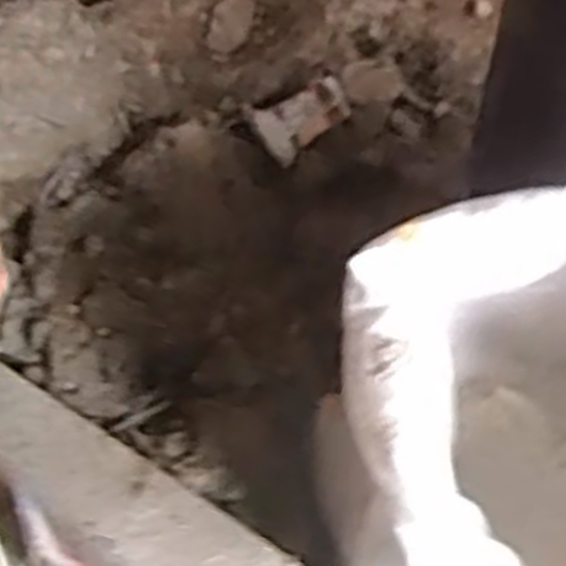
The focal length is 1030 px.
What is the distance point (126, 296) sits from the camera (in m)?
0.869

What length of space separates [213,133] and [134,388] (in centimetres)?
23.6

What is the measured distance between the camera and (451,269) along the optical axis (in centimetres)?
55.7

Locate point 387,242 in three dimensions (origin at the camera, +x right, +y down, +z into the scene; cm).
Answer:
(5.4, -2.0, 54.7)

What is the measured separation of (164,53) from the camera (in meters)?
0.972

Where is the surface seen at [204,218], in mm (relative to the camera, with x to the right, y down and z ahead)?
(-67, -54, 895)

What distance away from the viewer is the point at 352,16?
99.3 centimetres

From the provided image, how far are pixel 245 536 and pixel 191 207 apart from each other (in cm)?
30.7

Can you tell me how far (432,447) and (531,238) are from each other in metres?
0.129

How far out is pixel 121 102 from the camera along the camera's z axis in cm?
96.3

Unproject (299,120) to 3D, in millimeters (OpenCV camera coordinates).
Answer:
(14, -143, 942)

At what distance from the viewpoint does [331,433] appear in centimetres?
82.0

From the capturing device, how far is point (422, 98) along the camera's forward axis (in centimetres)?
102.9

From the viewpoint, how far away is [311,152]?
0.960 meters

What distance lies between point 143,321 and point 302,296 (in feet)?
0.473

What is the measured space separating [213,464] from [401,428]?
0.313 meters

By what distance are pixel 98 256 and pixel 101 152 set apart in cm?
14.3

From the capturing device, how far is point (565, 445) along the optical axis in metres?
0.673
